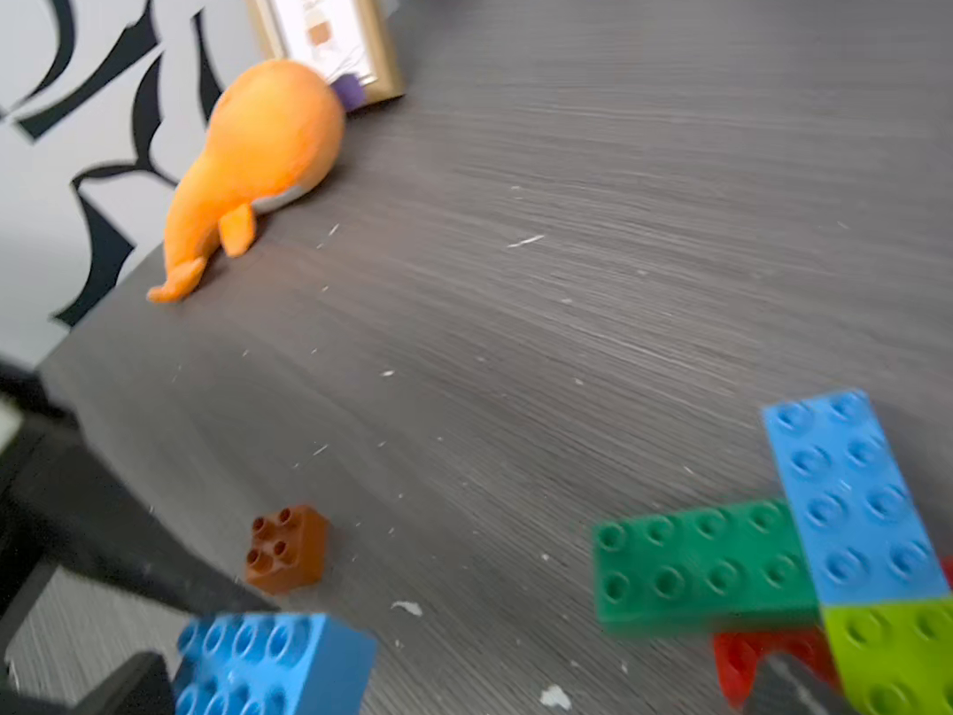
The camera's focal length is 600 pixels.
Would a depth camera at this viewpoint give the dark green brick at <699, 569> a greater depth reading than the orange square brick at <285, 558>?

No

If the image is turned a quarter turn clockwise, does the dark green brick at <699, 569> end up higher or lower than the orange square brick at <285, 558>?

Lower

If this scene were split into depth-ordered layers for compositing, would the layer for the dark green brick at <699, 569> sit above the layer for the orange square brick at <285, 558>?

Yes

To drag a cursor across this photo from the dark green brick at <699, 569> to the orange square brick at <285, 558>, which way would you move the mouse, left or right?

Left

